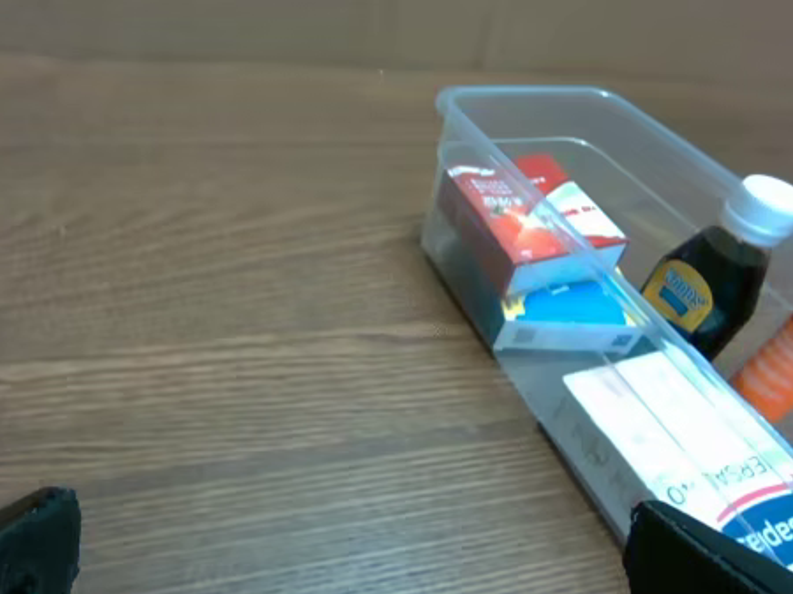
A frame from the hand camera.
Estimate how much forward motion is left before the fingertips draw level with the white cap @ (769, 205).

roughly 0.176 metres

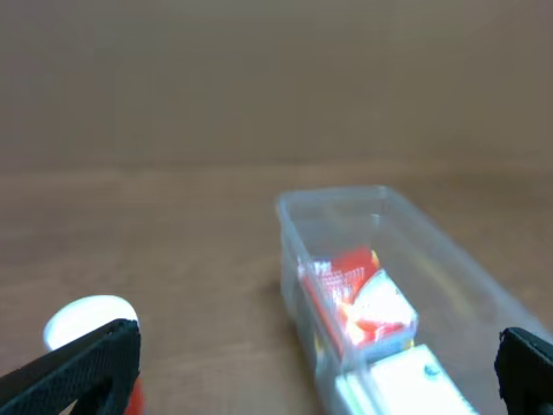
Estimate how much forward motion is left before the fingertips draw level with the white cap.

roughly 0.060 metres

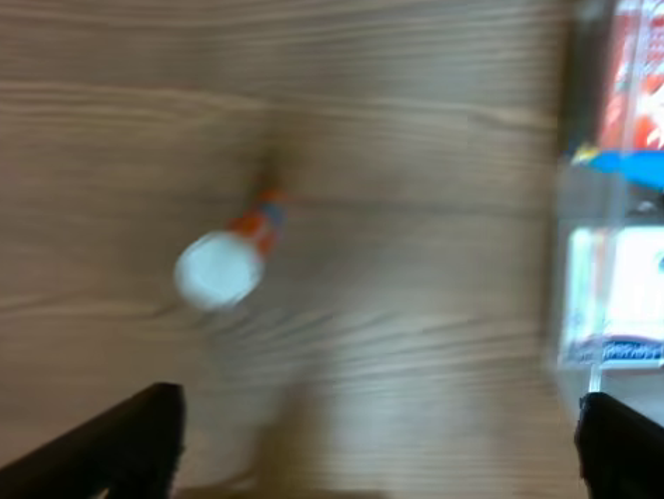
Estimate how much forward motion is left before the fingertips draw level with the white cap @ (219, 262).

roughly 0.116 metres

